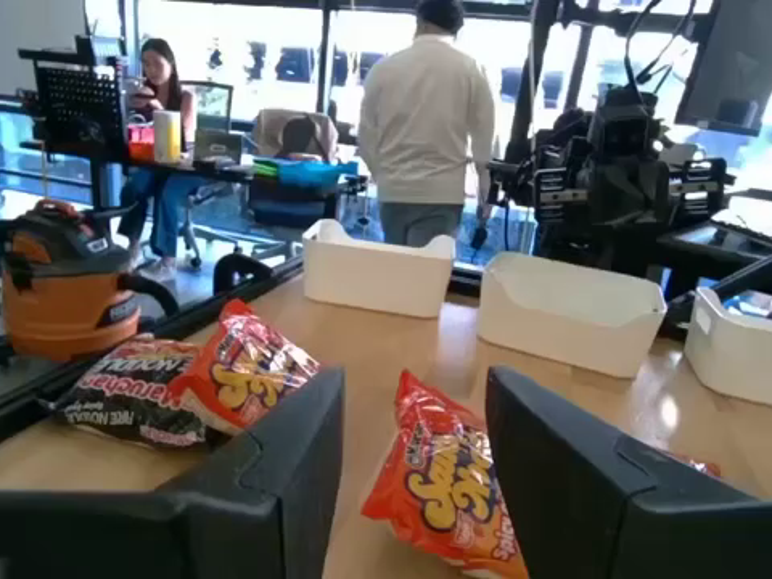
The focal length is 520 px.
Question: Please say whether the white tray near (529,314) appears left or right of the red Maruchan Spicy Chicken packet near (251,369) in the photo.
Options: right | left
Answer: right

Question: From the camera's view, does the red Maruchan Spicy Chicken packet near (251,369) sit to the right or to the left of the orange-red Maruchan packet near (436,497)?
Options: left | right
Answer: left

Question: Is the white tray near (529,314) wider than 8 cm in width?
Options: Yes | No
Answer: Yes

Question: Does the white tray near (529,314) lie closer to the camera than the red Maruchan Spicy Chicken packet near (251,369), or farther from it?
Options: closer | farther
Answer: farther

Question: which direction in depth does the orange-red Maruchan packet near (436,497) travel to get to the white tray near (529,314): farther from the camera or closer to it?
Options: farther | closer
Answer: farther

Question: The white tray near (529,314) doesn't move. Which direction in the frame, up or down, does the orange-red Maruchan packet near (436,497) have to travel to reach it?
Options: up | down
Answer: up

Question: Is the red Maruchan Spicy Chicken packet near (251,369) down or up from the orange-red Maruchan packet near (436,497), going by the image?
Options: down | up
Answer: up

